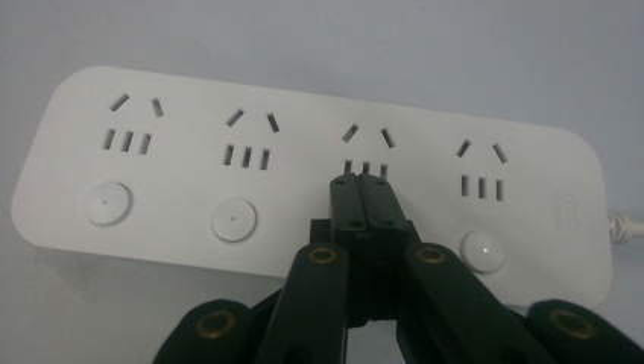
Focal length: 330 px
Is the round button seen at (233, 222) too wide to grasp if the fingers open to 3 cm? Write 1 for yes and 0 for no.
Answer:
0
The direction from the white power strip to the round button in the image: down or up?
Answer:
down
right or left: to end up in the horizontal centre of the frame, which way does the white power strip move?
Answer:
right
